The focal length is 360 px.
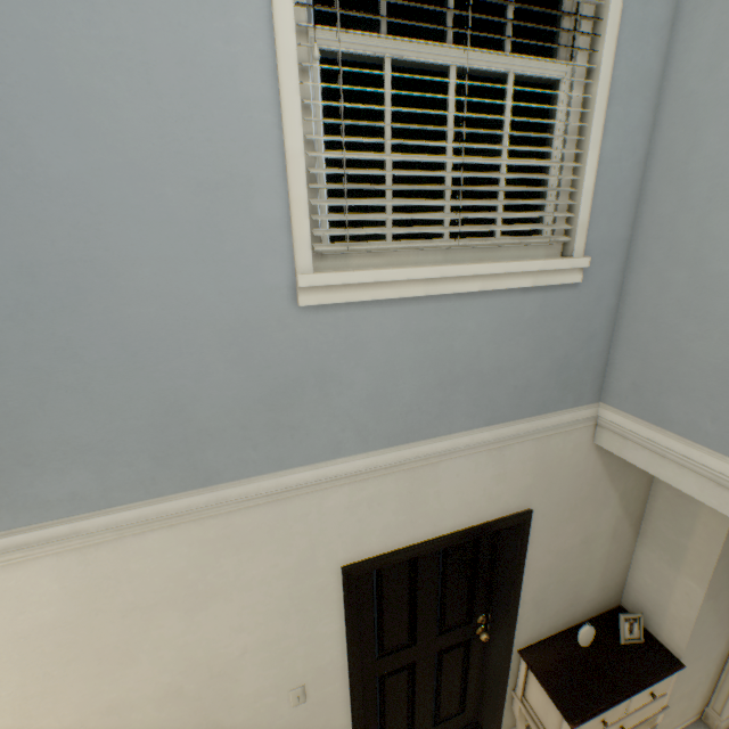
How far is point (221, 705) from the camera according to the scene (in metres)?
1.77

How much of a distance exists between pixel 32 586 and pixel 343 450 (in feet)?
3.95

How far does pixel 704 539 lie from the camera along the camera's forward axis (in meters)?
2.17

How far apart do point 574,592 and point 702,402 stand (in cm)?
171

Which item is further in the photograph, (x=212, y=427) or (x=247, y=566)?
(x=247, y=566)

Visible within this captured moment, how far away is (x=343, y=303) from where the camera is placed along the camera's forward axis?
1.37m

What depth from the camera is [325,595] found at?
1.77 metres

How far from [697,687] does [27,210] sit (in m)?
4.68

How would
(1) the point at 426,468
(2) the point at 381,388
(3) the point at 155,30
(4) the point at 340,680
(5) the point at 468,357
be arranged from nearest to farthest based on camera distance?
(3) the point at 155,30, (2) the point at 381,388, (5) the point at 468,357, (1) the point at 426,468, (4) the point at 340,680

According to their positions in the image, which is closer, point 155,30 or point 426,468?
point 155,30

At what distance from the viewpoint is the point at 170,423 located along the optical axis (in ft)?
4.25

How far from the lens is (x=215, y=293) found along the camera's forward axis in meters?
1.22

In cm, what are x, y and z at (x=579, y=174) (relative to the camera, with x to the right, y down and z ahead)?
(92, -81, 156)

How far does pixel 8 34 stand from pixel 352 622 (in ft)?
8.11

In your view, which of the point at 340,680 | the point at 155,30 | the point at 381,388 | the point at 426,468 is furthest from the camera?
the point at 340,680

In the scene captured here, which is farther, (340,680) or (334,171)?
(340,680)

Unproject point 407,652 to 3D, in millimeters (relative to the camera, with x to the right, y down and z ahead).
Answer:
(276, 1859, 2355)

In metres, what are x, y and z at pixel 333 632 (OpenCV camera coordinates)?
(-0.16, 1.37, 1.87)

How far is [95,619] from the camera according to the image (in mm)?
1421

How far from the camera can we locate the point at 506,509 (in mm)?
2021

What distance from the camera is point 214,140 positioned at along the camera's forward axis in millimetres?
1093

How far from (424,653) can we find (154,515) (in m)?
2.07

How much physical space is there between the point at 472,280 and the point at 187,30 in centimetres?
120
